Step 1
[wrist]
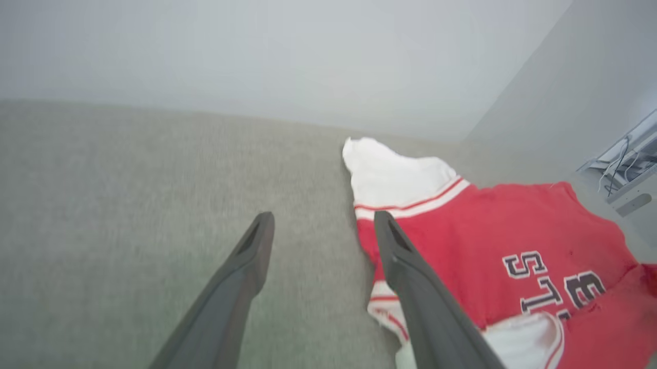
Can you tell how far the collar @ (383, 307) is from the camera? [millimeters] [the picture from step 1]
174

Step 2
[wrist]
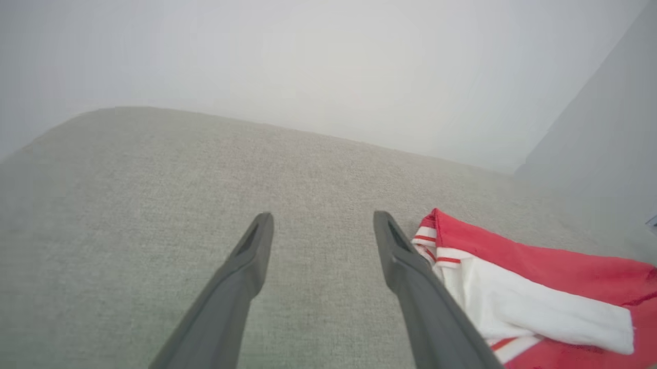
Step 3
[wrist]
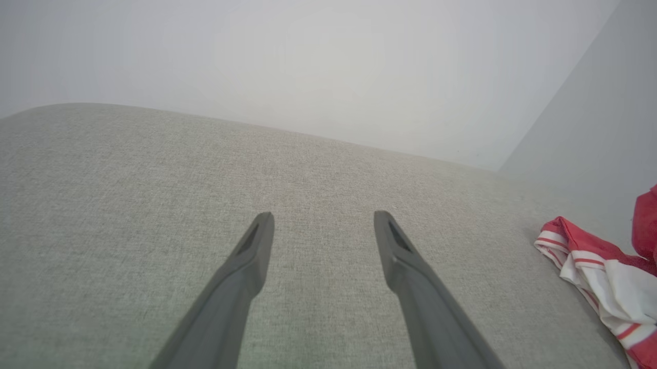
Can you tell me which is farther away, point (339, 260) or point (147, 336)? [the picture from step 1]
point (339, 260)

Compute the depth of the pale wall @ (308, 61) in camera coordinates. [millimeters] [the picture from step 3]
508

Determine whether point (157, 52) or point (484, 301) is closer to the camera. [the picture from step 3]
point (484, 301)

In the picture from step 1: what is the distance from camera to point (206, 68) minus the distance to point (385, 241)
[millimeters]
341

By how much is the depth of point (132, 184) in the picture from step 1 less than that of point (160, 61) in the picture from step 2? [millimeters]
294

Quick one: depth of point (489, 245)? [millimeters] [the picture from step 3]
252

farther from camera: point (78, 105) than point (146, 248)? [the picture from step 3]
Yes.

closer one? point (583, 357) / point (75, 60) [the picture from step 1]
point (583, 357)

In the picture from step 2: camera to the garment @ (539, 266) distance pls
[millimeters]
249

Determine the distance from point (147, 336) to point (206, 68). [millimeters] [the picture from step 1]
410

